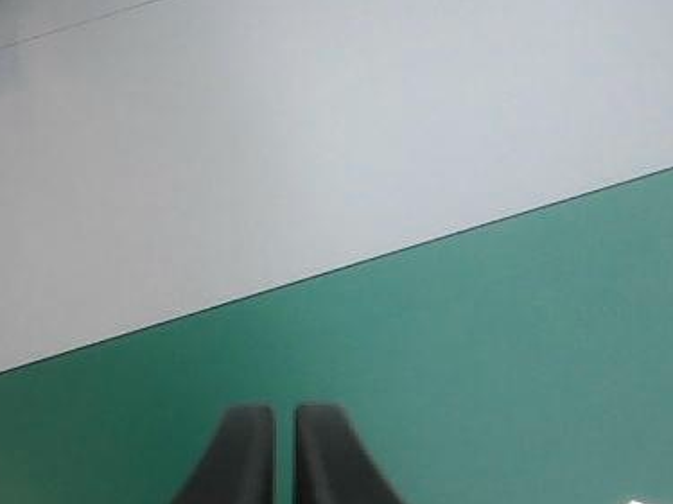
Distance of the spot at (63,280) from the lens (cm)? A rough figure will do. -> About 177 centimeters
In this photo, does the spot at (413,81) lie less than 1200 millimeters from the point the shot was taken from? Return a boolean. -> False
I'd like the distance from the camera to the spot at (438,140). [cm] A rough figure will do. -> About 183 centimeters
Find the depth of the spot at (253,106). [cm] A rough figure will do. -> About 199 centimeters
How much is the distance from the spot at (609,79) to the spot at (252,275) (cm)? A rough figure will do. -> About 83 centimeters
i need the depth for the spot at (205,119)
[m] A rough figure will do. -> About 1.99 meters
